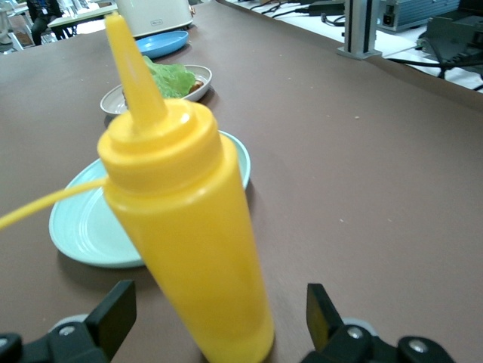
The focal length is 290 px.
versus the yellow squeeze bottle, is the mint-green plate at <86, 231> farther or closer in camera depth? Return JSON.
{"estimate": "farther"}
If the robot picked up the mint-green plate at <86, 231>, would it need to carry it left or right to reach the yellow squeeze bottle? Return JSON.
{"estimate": "right"}
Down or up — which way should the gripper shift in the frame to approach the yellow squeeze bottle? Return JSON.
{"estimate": "up"}
